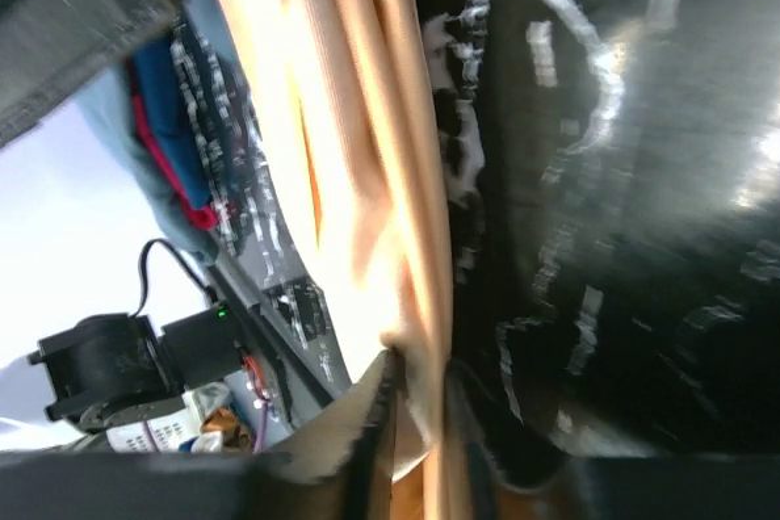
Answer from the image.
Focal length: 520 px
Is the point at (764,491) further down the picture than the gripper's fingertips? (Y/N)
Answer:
Y
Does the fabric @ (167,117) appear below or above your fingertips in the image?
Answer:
above
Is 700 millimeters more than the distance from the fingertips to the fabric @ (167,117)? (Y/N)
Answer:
Y
